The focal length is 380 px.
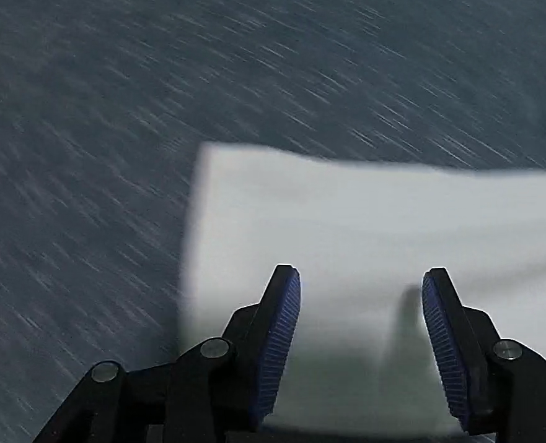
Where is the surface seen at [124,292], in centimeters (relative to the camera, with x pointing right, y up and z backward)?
(-6.4, -3.1, -15.2)

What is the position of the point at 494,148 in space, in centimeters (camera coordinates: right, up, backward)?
(11.7, 3.8, -17.6)

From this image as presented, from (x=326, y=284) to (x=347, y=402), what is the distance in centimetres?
4.8

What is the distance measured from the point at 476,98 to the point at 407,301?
13.1 centimetres

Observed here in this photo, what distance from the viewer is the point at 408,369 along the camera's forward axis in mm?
134

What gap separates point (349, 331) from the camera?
0.464 ft

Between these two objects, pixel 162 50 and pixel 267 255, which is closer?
pixel 267 255

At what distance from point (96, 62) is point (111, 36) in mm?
25

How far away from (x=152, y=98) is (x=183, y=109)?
0.021 meters

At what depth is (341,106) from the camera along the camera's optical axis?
0.187m

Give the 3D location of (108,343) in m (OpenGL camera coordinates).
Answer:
(-0.071, -0.051, -0.144)

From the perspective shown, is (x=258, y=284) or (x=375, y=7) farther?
(x=375, y=7)

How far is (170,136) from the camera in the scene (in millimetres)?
181

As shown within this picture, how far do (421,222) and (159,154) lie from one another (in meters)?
0.126

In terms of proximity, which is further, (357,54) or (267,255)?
(357,54)

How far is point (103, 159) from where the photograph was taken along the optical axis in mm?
178

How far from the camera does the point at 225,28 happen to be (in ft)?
0.698

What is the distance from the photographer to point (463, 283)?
0.476 ft

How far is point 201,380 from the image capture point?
7.4cm

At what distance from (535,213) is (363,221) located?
0.296ft

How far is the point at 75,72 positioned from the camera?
0.663 ft
